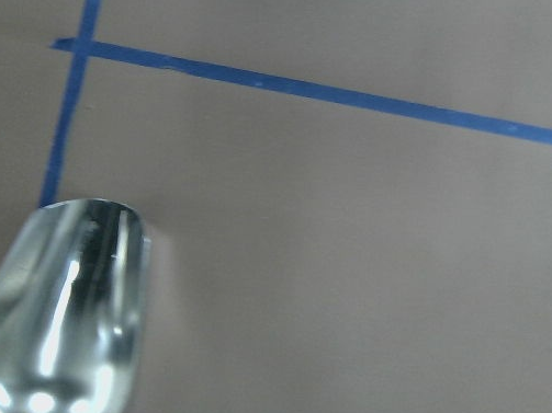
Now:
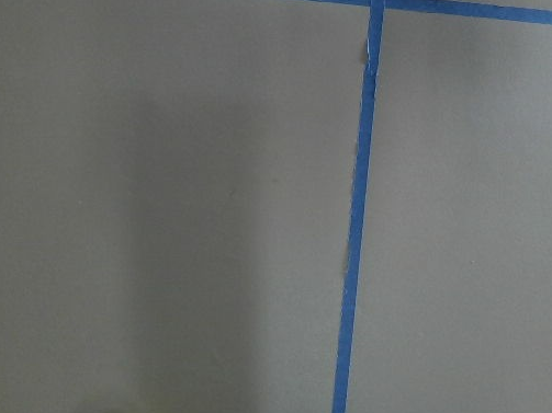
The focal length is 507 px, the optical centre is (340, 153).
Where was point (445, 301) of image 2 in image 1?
out of view
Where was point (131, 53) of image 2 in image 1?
[414, 195]
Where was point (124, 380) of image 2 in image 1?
out of view
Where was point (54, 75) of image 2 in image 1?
[329, 212]
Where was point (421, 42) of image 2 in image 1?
out of view
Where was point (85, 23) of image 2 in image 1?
[368, 159]
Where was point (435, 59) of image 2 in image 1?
out of view
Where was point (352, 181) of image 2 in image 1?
out of view
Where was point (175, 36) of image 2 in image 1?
[462, 181]
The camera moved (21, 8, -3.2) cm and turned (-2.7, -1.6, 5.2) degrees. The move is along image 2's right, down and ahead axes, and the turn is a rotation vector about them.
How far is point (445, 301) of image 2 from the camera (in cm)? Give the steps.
In image 1: out of view, so can't triangulate
Depth ≈ 37.9 cm
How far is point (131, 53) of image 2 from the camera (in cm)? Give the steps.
In image 1: (414, 195)
Lens distortion: small
Without the rotation = (414, 195) rotated by (2.7, 1.6, -5.2) degrees = (431, 164)
Parallax in x = 431 − 131 = 300 px
Pixels from centre = 431 − 340 = 91 px
Depth = (focal length × move right − pixels from centre × move ahead) / parallax = (507 × 21 − 91 × (-3.2)) / 300 = (10647 − (-291.2)) / 300 = 10938.2 / 300 = 36.5 cm
